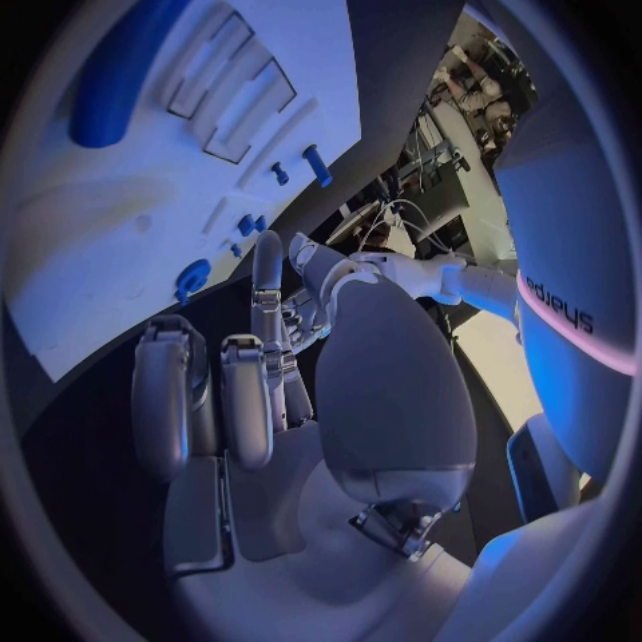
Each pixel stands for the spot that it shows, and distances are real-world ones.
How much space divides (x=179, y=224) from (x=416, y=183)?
1.608 meters

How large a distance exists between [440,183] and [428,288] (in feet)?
4.141

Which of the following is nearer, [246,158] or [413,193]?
[246,158]

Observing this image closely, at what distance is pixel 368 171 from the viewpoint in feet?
1.528

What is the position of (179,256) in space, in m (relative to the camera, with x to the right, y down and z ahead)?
(-0.178, -0.068, 0.191)

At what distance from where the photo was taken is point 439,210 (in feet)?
3.737

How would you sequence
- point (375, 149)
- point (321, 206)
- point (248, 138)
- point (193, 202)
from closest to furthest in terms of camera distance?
point (248, 138) → point (193, 202) → point (375, 149) → point (321, 206)

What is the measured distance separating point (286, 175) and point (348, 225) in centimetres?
175.1

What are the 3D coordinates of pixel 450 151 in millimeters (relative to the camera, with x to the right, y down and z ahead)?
(1042, -1050, 929)

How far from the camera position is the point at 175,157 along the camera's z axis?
3.44 inches

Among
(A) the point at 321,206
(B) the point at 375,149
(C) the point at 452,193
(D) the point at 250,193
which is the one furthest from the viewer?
(C) the point at 452,193

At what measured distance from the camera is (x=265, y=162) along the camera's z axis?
6.37 inches

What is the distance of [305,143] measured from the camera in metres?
0.175

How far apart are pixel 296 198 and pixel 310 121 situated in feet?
0.615

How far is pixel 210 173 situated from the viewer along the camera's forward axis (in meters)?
0.128

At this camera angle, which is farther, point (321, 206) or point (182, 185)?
point (321, 206)

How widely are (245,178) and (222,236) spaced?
96 millimetres

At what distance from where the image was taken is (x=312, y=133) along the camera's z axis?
0.539 feet

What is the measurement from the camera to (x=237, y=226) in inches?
9.63

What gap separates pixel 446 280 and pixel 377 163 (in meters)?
0.337

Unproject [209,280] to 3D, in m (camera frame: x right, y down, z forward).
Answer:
(-0.223, -0.068, 0.336)

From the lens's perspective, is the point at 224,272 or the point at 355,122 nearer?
the point at 355,122

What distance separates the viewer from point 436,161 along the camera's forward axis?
1.049 meters
